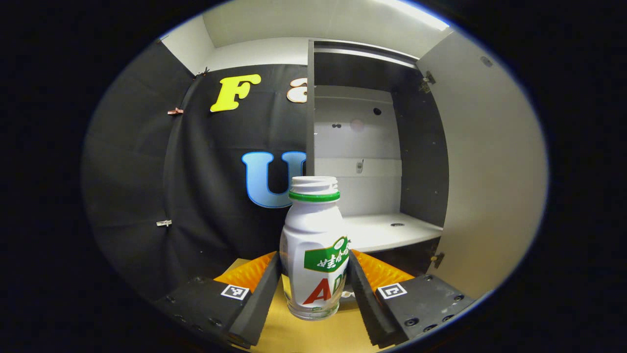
> Looking at this photo, what's the depth of the spot at (182, 189)?
roughly 62.3 centimetres
> What's farther from the viewpoint: the white bottle at (313, 245) or the spot at (221, 187)?
the spot at (221, 187)
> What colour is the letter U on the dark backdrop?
The letter U is blue.
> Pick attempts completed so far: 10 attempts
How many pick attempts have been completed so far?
10 attempts
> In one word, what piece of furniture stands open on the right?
Cabinet
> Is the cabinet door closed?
No, it's open.
